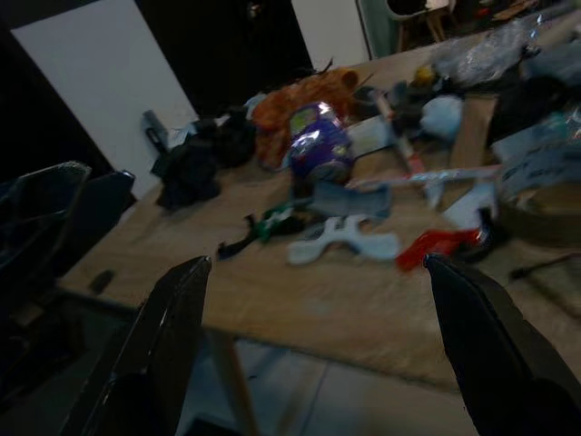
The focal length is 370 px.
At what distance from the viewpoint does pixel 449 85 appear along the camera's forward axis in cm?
43.4

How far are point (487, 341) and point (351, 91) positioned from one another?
1.695 feet

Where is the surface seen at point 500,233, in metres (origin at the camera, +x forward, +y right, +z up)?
(0.273, 0.155, -0.018)

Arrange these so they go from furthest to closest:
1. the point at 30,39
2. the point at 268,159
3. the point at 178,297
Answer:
1. the point at 30,39
2. the point at 268,159
3. the point at 178,297

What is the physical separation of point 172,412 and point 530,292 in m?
0.233

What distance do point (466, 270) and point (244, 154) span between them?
1.718ft

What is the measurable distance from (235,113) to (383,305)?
1.357ft

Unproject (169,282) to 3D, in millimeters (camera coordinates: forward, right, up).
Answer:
(88, -29, -17)

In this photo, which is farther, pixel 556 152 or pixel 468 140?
pixel 468 140

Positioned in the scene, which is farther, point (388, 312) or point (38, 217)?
point (388, 312)

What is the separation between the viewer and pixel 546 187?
264mm

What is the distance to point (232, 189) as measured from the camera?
1.745 feet

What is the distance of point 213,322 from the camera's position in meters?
0.324

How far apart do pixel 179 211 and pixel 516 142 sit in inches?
16.71

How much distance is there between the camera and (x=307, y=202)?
40.0 centimetres

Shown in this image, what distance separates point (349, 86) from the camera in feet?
1.885

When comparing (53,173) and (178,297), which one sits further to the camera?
(53,173)

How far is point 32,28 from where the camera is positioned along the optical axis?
80.5 cm

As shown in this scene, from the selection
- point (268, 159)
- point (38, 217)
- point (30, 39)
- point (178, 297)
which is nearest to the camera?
point (178, 297)

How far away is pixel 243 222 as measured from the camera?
44.6cm

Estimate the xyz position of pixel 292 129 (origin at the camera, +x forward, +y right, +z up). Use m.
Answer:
(0.443, 0.003, 0.096)

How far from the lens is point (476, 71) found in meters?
0.414
